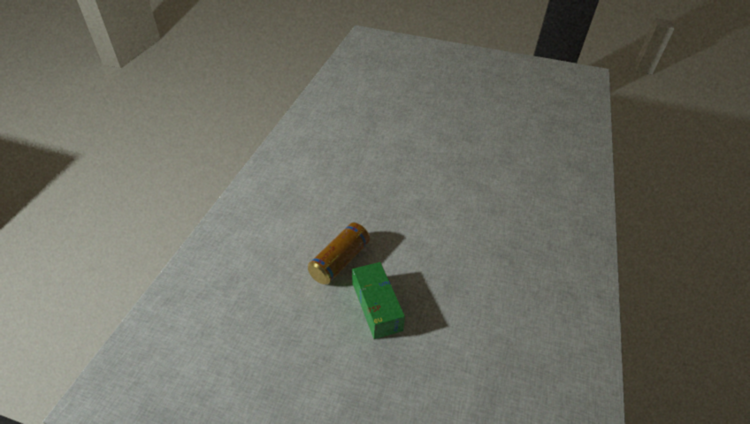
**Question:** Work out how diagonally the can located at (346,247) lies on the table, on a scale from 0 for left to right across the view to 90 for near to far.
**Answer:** approximately 55°

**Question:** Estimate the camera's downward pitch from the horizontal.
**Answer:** approximately 46°

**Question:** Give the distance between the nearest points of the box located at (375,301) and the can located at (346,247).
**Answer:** approximately 3 centimeters

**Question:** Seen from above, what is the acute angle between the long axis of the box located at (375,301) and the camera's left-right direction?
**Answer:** approximately 71°

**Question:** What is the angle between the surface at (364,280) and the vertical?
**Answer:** approximately 90°

